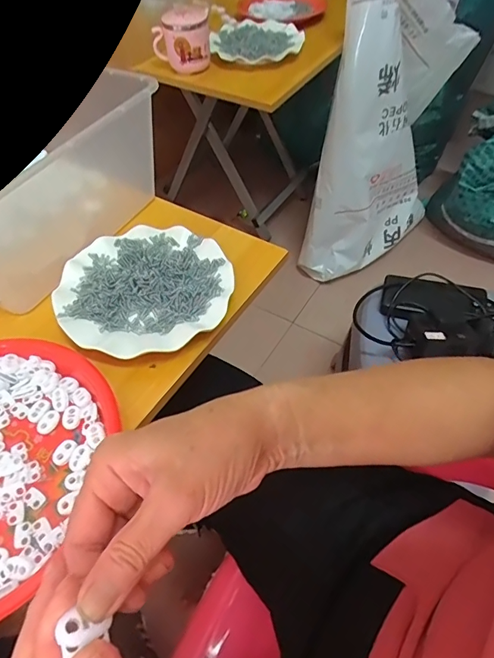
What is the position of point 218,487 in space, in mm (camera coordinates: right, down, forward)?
(-14, 75, 207)

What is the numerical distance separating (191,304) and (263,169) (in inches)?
35.34

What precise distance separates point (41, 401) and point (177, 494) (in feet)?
0.826

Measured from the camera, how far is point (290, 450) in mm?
248

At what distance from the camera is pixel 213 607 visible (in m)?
0.462

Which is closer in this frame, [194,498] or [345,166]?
[194,498]

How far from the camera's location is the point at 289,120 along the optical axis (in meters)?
1.116

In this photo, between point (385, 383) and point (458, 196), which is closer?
point (385, 383)

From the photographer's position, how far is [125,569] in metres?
0.192

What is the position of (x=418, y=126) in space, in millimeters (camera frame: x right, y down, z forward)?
(434, -514, 1115)

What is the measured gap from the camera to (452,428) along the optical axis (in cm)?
29.3

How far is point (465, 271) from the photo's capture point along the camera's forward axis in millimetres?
1162

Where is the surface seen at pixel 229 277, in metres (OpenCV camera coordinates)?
(-0.019, -0.055, 0.467)

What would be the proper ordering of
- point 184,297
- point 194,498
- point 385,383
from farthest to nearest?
point 184,297, point 385,383, point 194,498

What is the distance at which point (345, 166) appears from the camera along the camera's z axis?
0.901 metres

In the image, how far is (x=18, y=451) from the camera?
372 millimetres

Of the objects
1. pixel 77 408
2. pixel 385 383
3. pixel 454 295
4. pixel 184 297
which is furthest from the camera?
pixel 454 295

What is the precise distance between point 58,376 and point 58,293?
0.314ft

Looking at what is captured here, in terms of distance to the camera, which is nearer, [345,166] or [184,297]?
[184,297]

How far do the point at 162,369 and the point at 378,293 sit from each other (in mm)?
416

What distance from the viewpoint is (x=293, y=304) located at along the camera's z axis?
1.065 metres

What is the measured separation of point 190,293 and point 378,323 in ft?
1.169

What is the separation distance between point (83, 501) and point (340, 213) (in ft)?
2.878
